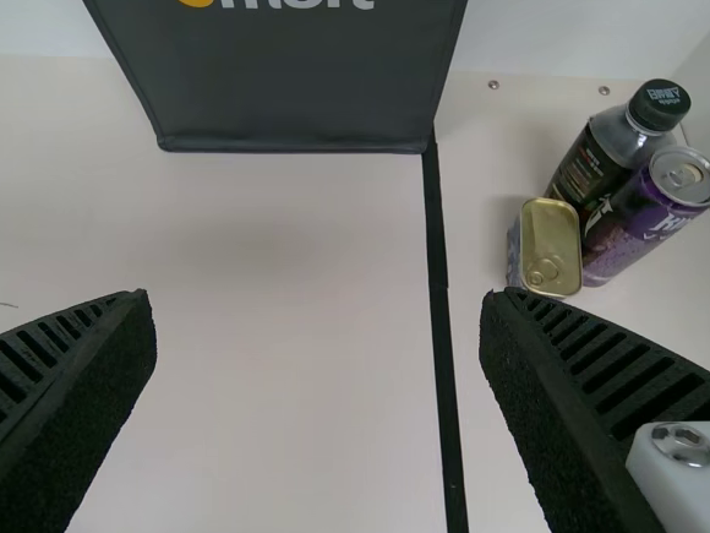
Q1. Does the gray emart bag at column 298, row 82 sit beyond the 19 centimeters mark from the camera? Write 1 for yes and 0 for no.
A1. 1

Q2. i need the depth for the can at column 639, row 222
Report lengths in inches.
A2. 14.9 inches

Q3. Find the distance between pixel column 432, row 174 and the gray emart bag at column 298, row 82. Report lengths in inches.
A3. 7.0 inches

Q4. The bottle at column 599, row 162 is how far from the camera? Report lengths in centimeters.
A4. 41.5 centimeters

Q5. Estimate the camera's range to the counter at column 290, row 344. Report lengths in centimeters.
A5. 44.1 centimeters

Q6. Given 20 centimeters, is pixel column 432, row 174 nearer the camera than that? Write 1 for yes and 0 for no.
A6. 0

